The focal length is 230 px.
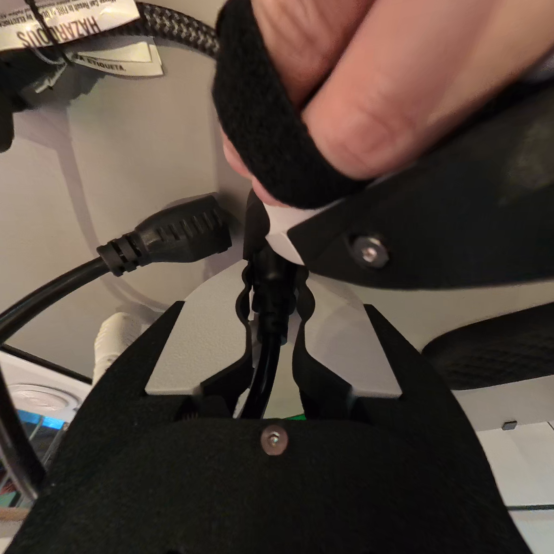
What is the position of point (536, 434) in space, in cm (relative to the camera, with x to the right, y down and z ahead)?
(206.2, 124.9, 184.4)

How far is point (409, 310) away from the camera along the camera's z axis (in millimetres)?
217

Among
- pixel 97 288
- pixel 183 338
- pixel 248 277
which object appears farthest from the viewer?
pixel 97 288

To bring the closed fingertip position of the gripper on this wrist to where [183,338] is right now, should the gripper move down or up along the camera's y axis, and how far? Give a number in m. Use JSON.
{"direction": "down", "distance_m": 0.029}

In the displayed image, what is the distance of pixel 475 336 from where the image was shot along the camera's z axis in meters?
0.226

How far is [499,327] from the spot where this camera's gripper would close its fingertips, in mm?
231

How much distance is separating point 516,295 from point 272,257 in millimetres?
230

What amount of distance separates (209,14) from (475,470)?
0.166m

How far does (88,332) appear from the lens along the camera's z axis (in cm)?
23.3

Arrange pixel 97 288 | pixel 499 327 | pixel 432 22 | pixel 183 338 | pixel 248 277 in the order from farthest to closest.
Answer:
pixel 499 327 > pixel 97 288 > pixel 248 277 > pixel 183 338 > pixel 432 22

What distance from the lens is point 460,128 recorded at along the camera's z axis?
3.4 cm

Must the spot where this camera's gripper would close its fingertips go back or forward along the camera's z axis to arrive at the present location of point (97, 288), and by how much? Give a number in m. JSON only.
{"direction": "forward", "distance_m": 0.049}

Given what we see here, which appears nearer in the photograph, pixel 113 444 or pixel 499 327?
pixel 113 444

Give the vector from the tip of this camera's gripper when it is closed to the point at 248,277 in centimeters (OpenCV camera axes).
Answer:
(-1.3, 0.9, -3.1)

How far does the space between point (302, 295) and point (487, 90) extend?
3.36 inches

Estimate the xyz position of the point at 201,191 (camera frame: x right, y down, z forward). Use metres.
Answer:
(-0.045, -0.051, 0.140)

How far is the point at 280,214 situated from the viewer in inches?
3.11

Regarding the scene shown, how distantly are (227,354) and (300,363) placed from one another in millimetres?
23

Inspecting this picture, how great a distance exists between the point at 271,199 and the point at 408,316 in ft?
0.683

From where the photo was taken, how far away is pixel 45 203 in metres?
0.143

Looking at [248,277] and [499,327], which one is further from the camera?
[499,327]

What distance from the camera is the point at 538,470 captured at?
5.710 feet

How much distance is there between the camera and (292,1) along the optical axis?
0.036m

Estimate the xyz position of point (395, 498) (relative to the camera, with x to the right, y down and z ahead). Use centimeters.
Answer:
(2.1, 4.0, 4.2)

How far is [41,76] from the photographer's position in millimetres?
100

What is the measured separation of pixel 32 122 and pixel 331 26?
15.7cm

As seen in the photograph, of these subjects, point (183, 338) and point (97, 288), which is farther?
point (97, 288)
